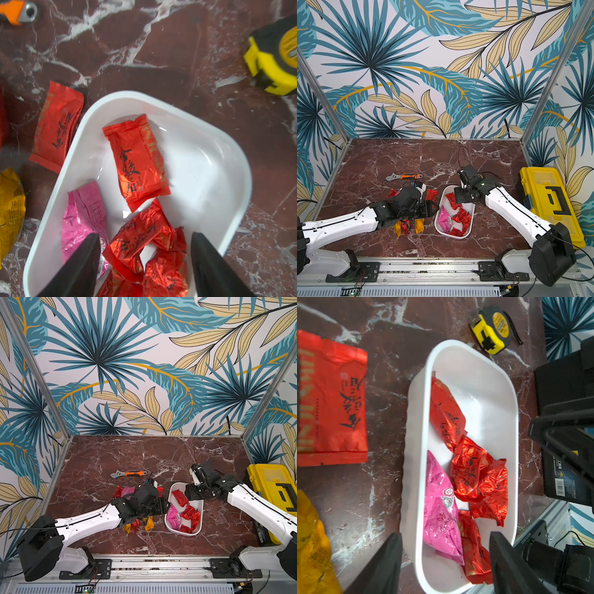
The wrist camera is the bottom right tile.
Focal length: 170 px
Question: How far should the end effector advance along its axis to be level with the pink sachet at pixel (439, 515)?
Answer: 6.6 centimetres

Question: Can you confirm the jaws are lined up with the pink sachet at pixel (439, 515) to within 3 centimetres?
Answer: no

